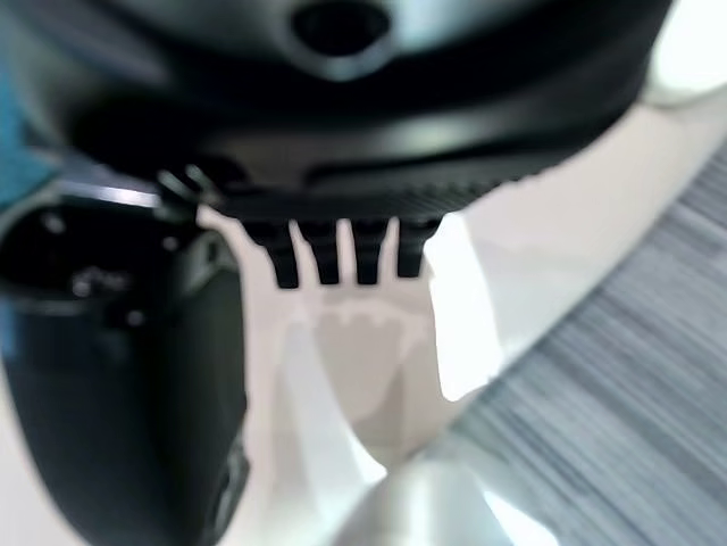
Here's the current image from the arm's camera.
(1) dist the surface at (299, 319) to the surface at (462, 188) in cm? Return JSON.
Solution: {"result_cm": 23.1}
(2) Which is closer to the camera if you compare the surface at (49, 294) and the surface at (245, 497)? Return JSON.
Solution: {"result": "surface at (49, 294)"}
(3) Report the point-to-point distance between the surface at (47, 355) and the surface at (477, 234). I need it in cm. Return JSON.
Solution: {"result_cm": 25.0}
